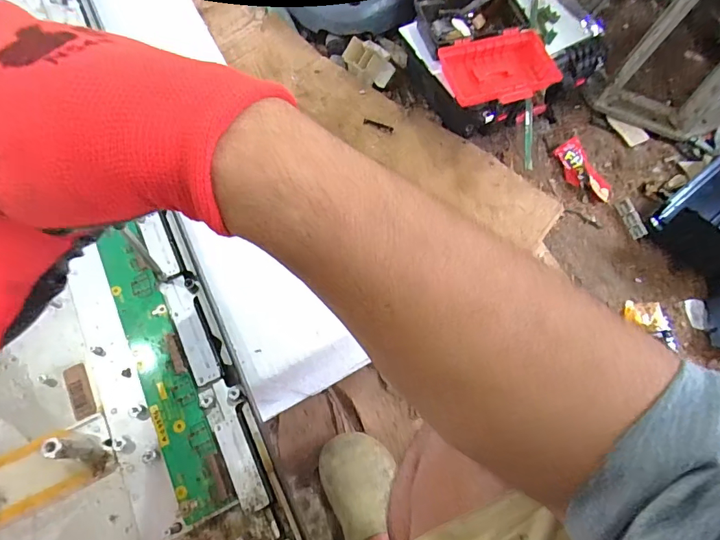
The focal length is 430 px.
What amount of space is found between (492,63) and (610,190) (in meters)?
0.356

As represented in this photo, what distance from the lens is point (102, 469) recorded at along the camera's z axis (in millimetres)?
364

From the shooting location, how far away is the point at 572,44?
2.799 ft

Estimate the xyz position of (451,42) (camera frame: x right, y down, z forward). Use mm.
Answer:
(171, -424, 793)

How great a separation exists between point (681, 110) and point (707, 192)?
181mm

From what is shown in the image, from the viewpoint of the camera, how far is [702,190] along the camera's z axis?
882mm

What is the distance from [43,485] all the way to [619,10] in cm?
141.8

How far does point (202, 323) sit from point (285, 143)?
301 millimetres

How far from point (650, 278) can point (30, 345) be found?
0.943 meters

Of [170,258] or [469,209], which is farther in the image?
[469,209]

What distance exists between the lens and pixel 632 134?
94.6 cm

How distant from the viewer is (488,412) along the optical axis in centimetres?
17.4

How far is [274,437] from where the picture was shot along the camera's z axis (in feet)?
2.227

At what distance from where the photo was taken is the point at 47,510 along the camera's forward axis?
0.352 metres

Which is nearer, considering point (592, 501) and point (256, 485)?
point (592, 501)

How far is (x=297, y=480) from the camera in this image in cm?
66.1

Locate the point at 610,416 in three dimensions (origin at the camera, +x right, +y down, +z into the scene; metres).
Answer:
(0.094, 0.055, 0.160)

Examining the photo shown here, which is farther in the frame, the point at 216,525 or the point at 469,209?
the point at 469,209

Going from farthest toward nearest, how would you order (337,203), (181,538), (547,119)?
(547,119)
(181,538)
(337,203)

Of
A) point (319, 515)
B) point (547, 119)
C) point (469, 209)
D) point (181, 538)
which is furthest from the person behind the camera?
point (547, 119)

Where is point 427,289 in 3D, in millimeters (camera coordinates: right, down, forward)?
(25, 7, 162)

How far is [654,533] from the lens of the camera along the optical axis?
14.4 centimetres

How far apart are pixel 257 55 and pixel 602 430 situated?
3.485 feet
